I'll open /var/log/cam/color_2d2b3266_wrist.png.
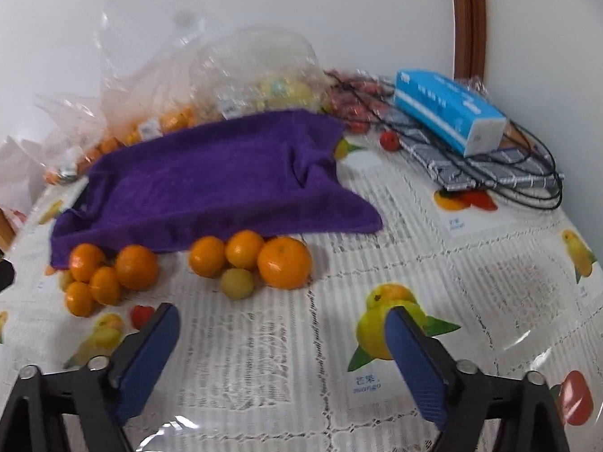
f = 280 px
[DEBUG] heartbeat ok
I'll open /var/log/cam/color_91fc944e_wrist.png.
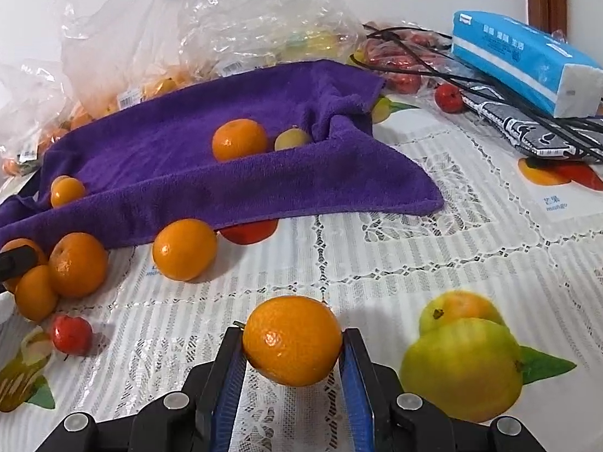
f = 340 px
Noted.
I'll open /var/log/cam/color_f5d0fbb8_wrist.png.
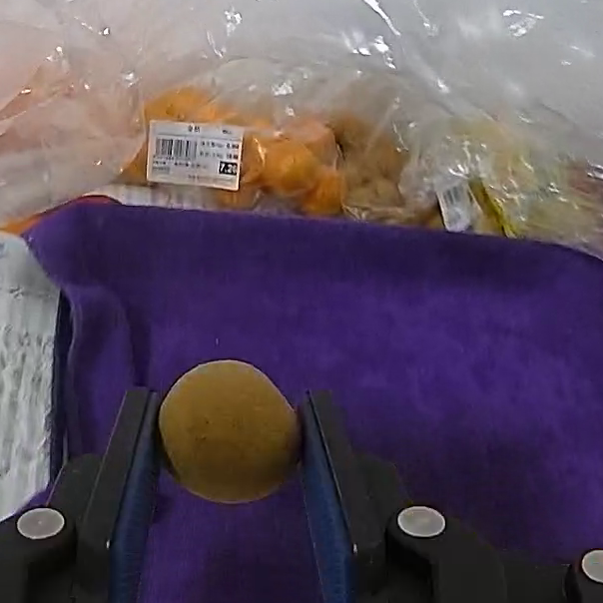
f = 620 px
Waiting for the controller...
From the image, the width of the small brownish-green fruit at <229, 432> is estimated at 0.025 meters.
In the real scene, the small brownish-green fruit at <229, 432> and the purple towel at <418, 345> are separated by 0.224 meters, point to point.
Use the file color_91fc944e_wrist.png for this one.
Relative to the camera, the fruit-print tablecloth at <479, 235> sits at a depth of 0.161 meters.
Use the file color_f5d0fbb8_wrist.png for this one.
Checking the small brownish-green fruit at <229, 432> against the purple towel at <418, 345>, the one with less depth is the small brownish-green fruit.
